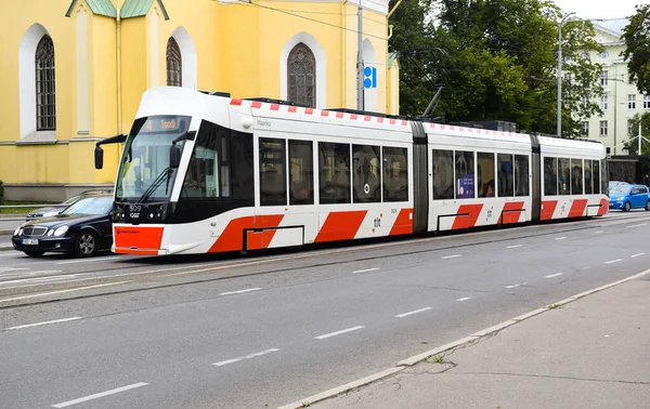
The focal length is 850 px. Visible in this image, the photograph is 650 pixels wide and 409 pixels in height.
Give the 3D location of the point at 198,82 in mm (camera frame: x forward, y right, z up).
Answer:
(39688, -5876, 5674)

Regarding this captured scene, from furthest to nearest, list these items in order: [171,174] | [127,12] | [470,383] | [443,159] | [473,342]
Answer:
[127,12]
[443,159]
[171,174]
[473,342]
[470,383]

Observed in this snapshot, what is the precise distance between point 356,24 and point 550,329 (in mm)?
33960

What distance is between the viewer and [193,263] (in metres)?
16.2

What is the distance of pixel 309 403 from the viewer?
19.3 feet

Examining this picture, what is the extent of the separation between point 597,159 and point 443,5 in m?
26.8

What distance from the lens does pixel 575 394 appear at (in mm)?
6082

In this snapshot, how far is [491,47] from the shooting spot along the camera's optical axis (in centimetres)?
5734

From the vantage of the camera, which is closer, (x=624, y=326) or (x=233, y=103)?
(x=624, y=326)

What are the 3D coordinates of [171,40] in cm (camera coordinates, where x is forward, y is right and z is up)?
(3903, -702, 752)

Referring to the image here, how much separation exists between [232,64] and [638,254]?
25701 mm

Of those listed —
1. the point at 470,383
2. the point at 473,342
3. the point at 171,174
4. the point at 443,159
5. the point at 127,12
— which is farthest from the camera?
the point at 127,12

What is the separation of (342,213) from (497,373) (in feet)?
41.6

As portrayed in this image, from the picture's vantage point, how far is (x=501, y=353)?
754 centimetres

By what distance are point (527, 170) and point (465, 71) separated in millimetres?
26402

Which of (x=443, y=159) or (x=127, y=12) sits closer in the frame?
(x=443, y=159)

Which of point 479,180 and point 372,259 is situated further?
point 479,180

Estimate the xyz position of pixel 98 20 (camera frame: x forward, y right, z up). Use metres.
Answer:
(36.25, -9.65, 7.85)

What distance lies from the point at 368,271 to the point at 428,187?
327 inches

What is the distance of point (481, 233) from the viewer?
25047mm

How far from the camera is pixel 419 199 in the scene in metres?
22.3

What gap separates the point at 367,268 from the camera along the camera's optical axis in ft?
49.5

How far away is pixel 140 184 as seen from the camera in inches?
630
